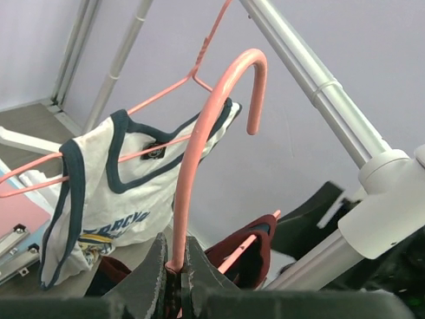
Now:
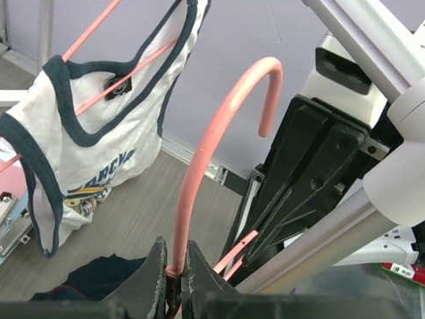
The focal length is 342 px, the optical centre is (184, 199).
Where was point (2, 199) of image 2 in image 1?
[15, 230]
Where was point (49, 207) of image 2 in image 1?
[65, 238]
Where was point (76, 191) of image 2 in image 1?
[90, 233]
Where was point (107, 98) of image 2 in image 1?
[142, 157]
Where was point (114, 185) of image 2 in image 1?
[118, 244]
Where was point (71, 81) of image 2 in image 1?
[125, 132]
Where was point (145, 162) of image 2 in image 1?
[152, 231]
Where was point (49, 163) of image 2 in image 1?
[85, 193]
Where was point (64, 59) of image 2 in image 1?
[128, 113]
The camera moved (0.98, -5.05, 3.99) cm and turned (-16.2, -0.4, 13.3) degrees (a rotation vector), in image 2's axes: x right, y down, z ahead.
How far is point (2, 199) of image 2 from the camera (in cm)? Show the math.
Same point in image 1: (15, 230)
Lens distortion: small
Corrected for the turn = (15, 230) rotated by (16.2, 0.4, -13.3) degrees = (19, 171)
Parallax in y = 171 − 199 = -28 px
Pixels from centre = 171 − 199 = -28 px
Depth = (focal length × move down − pixels from centre × move ahead) ÷ parallax = (342 × (-5.05) − (-28) × 3.99) ÷ (-28) = (-1727.1 − (-111.72)) ÷ (-28) = -1615.38 ÷ (-28) = 57.7 cm
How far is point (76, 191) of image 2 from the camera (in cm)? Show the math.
Same point in image 1: (90, 233)
Lens distortion: small
Corrected for the turn = (90, 233) rotated by (16.2, 0.4, -13.3) degrees = (91, 157)
Parallax in y = 157 − 191 = -34 px
Pixels from centre = 157 − 199 = -42 px
Depth = (focal length × move down − pixels from centre × move ahead) ÷ parallax = (342 × (-5.05) − (-42) × 3.99) ÷ (-34) = (-1727.1 − (-167.58)) ÷ (-34) = -1559.52 ÷ (-34) = 45.9 cm
